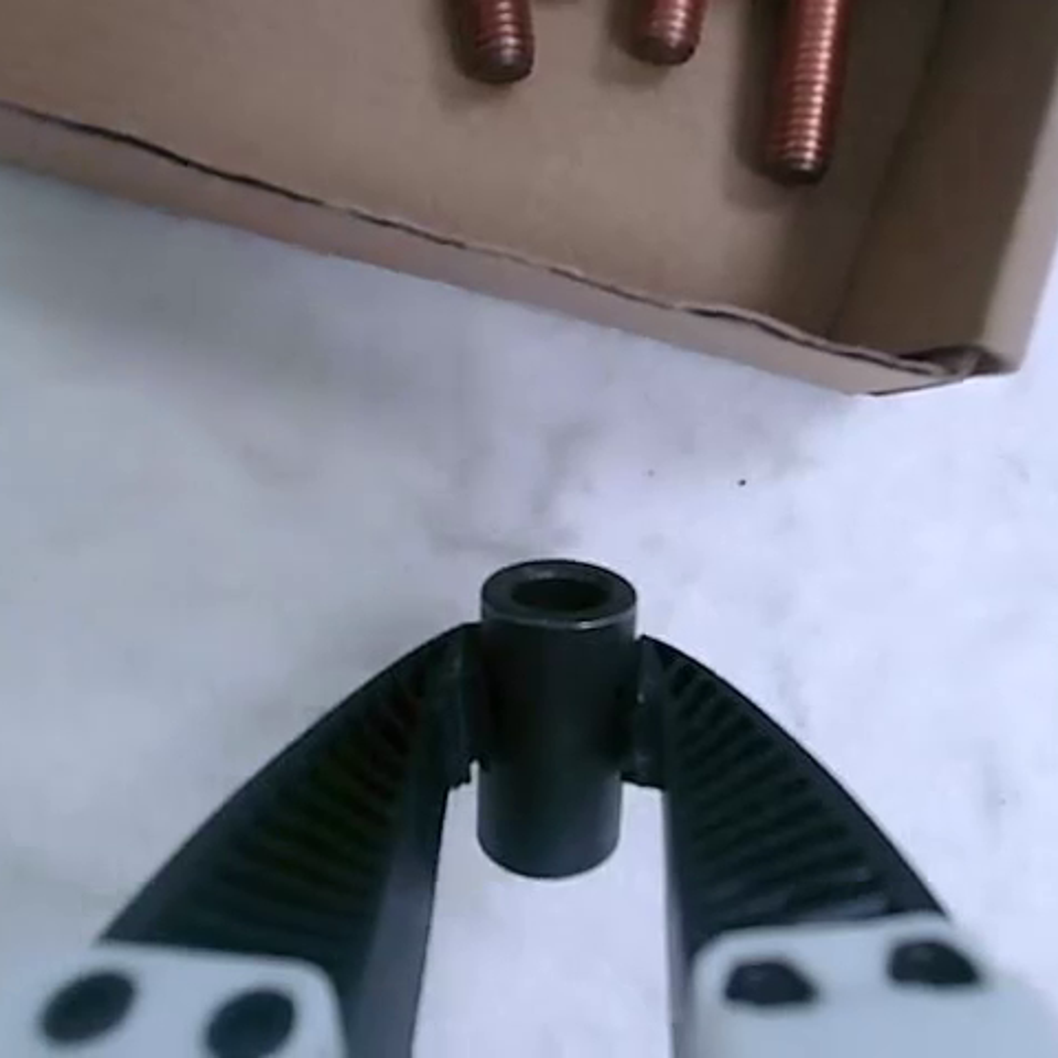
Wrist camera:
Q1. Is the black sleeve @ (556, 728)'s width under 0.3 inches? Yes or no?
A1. No.

